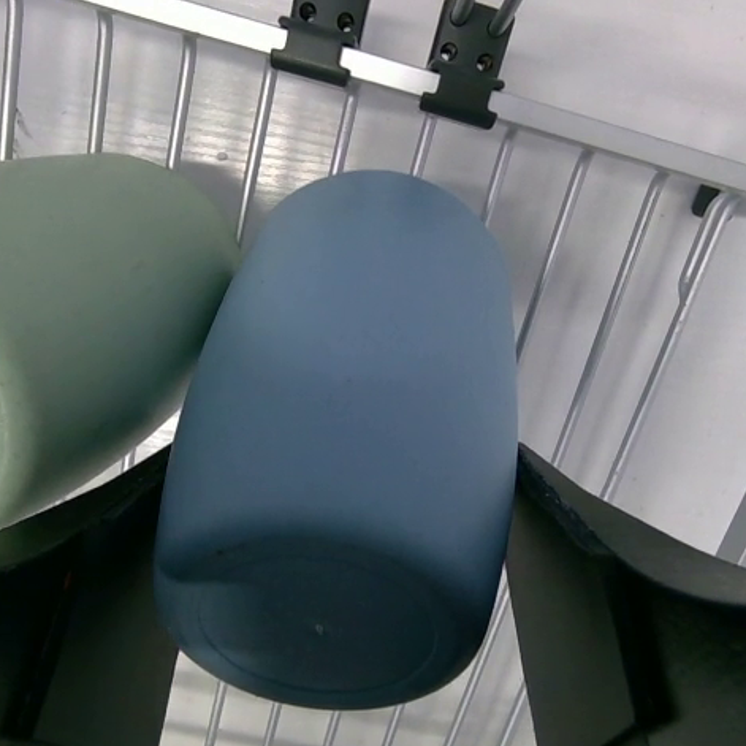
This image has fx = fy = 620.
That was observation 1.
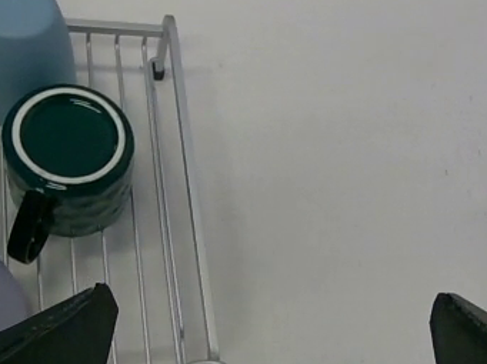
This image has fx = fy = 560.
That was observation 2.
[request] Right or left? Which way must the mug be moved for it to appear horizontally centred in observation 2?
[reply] right
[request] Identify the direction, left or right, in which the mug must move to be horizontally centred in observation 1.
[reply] right
